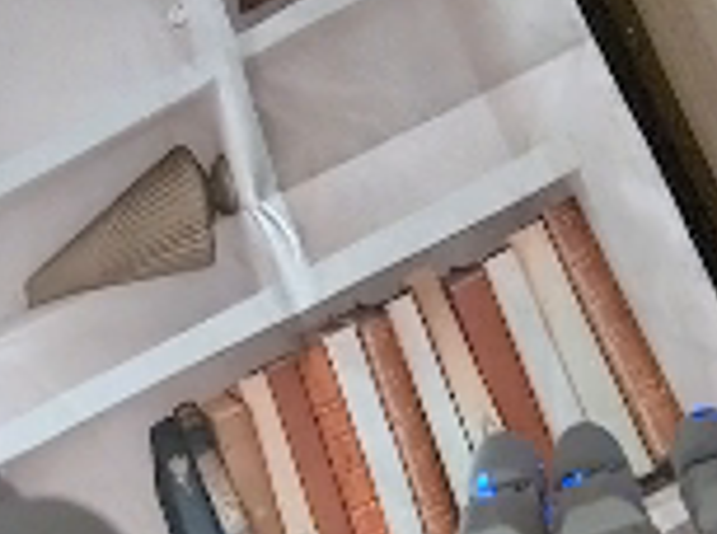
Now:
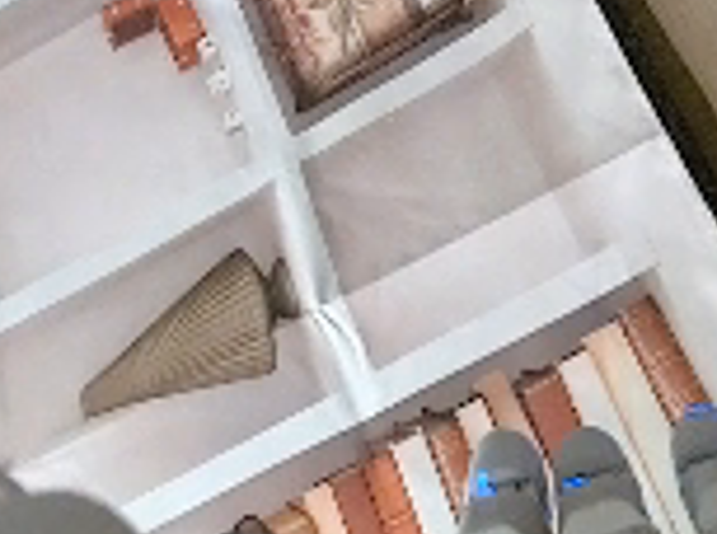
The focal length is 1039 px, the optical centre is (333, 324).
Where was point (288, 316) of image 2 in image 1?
[227, 211]
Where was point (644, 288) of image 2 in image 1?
[567, 189]
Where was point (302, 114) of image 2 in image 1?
[246, 13]
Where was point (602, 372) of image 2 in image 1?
[525, 269]
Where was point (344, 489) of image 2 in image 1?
[278, 378]
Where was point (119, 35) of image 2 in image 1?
out of view
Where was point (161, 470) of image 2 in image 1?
[103, 358]
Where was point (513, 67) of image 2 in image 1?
out of view
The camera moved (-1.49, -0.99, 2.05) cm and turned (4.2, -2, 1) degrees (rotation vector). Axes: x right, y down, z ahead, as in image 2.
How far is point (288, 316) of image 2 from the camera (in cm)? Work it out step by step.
In image 1: (227, 211)
Lens distortion: small, but non-square pixels can throw off triangulation
Estimated depth ≈ 55.1 cm
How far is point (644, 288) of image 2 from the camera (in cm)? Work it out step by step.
In image 1: (567, 189)
Lens distortion: small, but non-square pixels can throw off triangulation
Estimated depth ≈ 49.6 cm
